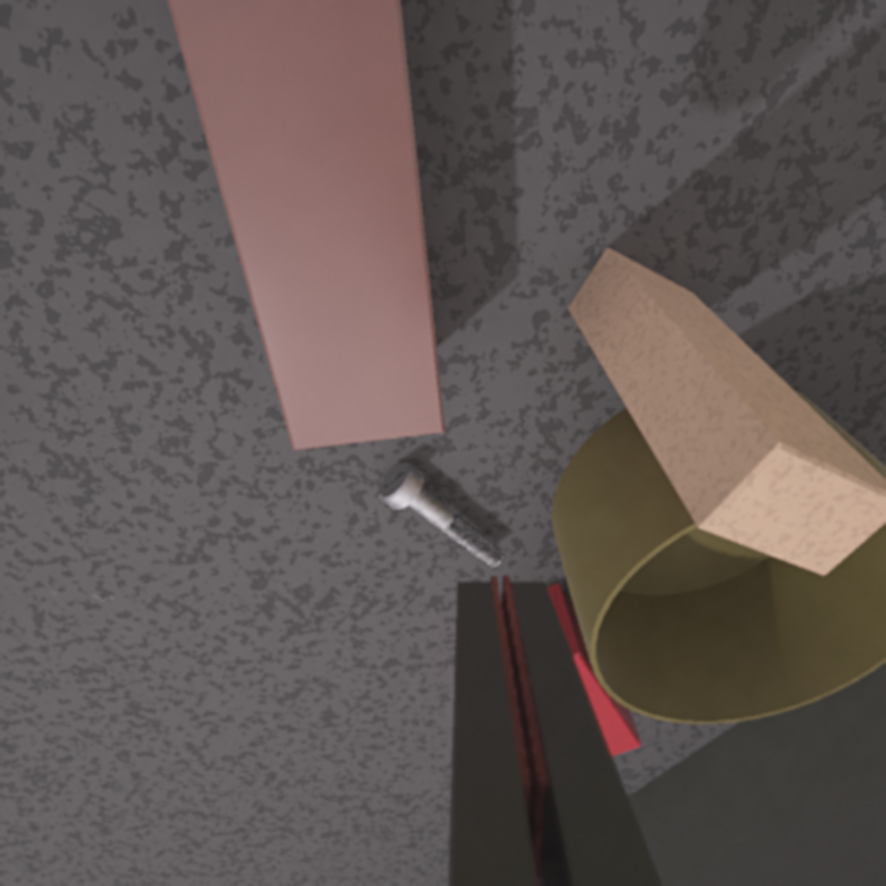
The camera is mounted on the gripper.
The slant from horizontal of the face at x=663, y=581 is 0 deg.
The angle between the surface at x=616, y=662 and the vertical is 1 deg.
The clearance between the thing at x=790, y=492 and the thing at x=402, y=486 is 6.9 centimetres.
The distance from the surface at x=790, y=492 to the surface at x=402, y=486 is 12.0 centimetres.
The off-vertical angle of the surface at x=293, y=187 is 90 deg.
